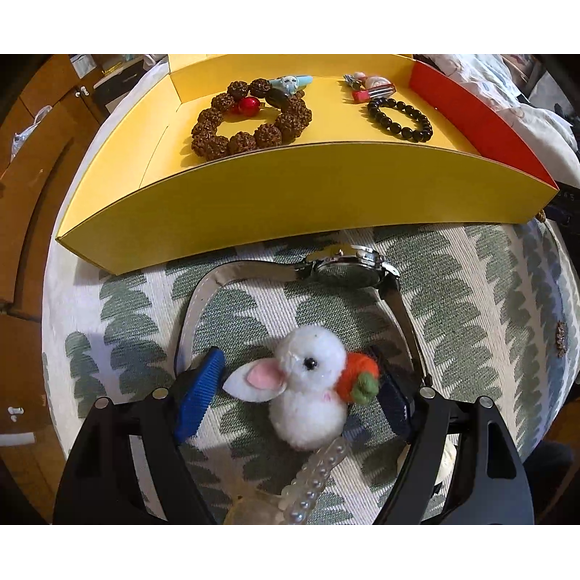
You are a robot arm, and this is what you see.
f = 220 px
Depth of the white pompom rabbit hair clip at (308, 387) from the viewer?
8.0 cm
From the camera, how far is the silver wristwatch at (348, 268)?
10.2 cm
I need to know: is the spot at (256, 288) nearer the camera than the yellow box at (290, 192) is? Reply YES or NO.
NO
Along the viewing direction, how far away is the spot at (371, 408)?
10.3 cm
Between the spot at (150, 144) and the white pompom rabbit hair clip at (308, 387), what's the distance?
23.0 cm
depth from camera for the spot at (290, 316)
11.8 cm
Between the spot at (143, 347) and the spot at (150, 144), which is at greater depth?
The spot at (150, 144)
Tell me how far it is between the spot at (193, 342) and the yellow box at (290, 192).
8.8 cm
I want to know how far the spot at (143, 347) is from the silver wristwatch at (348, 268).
12.4 cm
